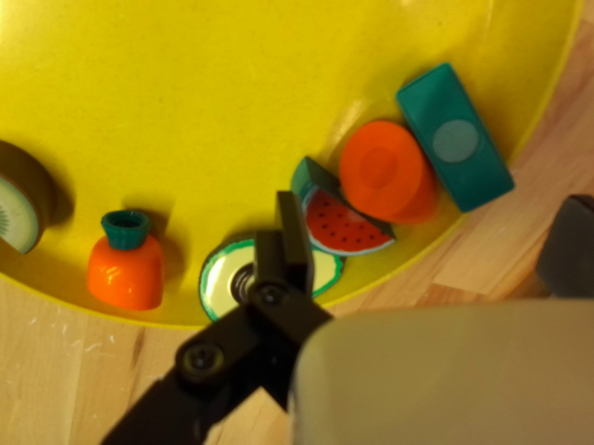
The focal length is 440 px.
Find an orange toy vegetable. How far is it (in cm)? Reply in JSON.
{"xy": [386, 175], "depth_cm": 16.6}
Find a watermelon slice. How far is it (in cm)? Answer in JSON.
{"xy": [342, 234], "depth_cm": 18.7}
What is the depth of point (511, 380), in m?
0.065
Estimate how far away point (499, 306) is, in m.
0.078
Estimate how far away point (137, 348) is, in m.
0.270
